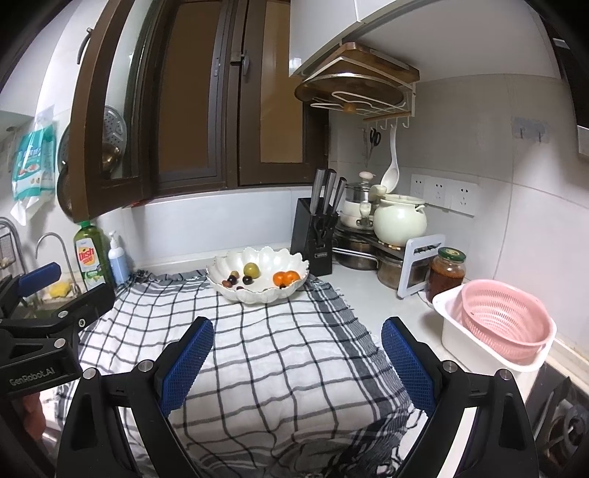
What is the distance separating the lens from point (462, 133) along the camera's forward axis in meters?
0.447

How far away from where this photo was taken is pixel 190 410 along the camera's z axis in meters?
0.256

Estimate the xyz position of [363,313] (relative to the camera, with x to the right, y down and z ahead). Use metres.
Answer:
(0.157, 0.146, 0.518)

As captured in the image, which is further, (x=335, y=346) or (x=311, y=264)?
(x=311, y=264)

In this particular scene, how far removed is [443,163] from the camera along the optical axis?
0.541 meters

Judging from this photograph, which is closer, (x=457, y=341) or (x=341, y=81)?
(x=457, y=341)

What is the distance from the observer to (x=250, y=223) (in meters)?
0.757

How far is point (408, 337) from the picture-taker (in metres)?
0.089

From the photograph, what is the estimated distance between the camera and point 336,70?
436 mm

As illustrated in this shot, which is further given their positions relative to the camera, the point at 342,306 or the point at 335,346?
the point at 342,306

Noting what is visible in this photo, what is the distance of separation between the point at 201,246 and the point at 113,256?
1.009ft

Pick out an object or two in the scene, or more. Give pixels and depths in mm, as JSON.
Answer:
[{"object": "green round fruit", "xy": [252, 270], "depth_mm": 650}, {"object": "white scalloped bowl", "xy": [229, 263], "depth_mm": 680}, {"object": "knife block", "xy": [312, 235], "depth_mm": 653}, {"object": "white tub", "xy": [464, 347], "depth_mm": 308}, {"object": "checked cloth", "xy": [265, 353], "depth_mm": 396}, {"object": "sauce jar", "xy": [446, 274], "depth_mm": 481}]

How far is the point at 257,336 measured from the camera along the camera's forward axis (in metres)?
0.440

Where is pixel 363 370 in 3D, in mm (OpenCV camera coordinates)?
(114, 206, 351)

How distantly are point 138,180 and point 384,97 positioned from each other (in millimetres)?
745

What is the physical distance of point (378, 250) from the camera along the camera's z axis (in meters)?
0.654

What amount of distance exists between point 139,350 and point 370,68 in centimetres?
84.0

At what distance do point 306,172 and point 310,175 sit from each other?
0.022m
